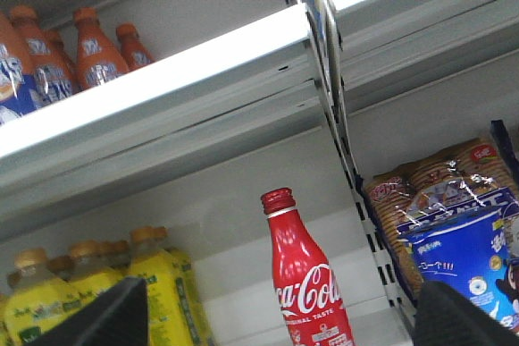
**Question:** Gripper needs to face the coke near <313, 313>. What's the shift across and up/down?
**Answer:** 2.3 cm to the right; 14.5 cm down

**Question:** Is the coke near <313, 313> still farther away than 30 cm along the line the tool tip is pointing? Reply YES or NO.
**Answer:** NO

